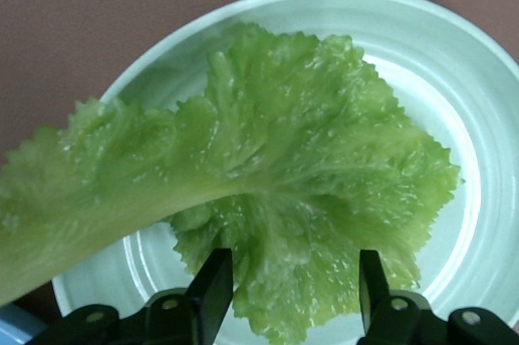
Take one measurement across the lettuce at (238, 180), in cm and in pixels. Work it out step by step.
Physical size ~ 13.7 cm
Edges: (19, 147), (438, 211)
Apparent size = sqrt((438 - 19)**2 + (211 - 147)**2) = 424 px
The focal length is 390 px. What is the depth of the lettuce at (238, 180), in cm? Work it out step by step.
Distance = focal length * physical size / apparent size = 390 * 13.7 / 424 = 12.6 cm
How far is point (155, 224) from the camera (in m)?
0.15
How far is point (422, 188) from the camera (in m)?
0.14
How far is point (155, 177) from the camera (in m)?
0.12
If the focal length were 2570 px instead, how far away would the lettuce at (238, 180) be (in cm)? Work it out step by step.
Distance = focal length * physical size / apparent size = 2570 * 13.7 / 424 = 83.0 cm
